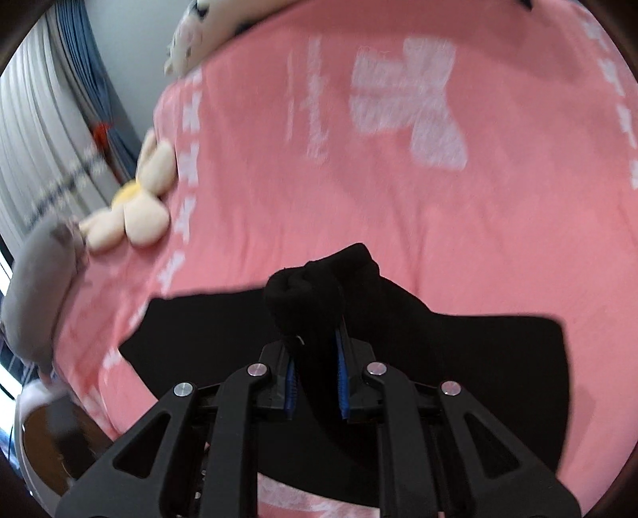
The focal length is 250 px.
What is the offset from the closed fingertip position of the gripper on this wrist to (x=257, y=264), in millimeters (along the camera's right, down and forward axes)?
(-106, -32, 293)

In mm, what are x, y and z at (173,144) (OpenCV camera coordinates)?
(-417, -338, 566)

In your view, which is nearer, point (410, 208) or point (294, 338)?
point (294, 338)

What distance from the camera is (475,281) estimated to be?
0.820 ft

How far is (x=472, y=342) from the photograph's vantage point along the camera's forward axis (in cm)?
20.1

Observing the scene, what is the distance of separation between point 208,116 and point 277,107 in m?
0.210

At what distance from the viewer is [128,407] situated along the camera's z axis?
281 mm

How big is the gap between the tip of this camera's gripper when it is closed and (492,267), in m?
0.242

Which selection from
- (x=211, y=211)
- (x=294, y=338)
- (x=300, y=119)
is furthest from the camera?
(x=211, y=211)

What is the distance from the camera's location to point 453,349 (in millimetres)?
204

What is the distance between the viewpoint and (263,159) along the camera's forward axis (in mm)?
451

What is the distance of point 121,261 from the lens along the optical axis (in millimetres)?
542

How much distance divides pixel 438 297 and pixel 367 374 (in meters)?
0.229

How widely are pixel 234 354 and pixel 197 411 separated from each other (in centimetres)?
24.6

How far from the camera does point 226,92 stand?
44.8 centimetres

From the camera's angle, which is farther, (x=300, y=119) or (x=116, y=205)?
(x=116, y=205)

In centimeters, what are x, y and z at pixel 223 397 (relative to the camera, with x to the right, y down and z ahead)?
(-2.9, 4.2, 6.5)

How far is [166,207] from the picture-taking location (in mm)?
623

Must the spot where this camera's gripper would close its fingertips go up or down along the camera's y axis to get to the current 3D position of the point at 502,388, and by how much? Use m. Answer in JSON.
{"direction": "down", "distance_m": 0.079}

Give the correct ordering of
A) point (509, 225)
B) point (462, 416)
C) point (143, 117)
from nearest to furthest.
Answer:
point (462, 416)
point (509, 225)
point (143, 117)

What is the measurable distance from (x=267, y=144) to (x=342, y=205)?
0.660 ft

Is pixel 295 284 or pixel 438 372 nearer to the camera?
pixel 295 284

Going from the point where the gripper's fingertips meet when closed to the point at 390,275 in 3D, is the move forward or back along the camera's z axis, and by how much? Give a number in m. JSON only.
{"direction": "forward", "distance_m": 0.199}

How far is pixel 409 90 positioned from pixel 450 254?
11.24 inches

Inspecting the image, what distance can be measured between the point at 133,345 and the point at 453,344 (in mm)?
551

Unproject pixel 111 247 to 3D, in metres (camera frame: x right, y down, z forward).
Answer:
(-0.598, -0.041, 0.532)

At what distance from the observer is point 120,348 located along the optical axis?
1.270 feet
